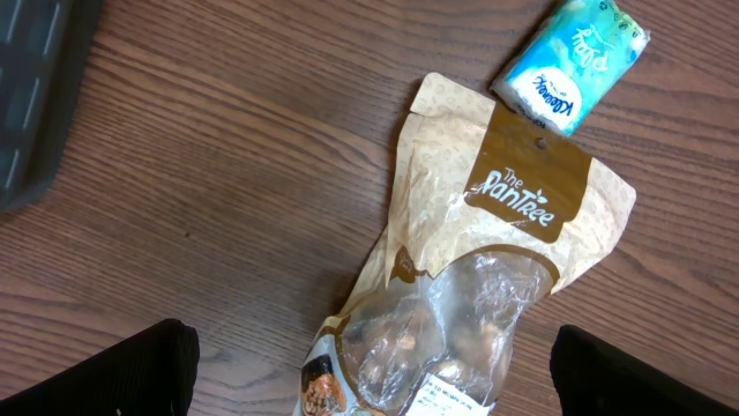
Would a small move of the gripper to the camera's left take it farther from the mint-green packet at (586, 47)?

yes

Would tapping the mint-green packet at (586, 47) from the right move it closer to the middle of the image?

yes

